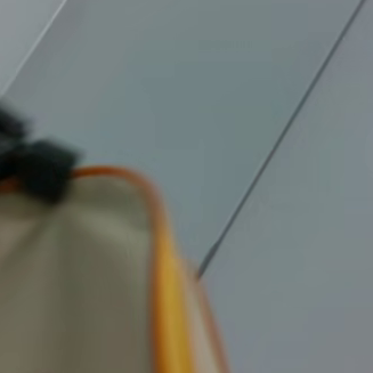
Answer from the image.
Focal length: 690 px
Less than 40 centimetres from the camera: is that where the spot at pixel column 38, row 63 is? True or false? -> False.
Less than 90 centimetres from the camera: is that where the spot at pixel column 343, row 96 is? True or false? -> True.
Less than 100 centimetres from the camera: is that where the spot at pixel column 291, row 41 is? True or false? -> True.
Less than 100 centimetres from the camera: is that where the spot at pixel column 366, row 284 is? True or false? -> True.
Less than 40 centimetres from the camera: is that where the spot at pixel column 371, row 63 is? True or false? -> False.
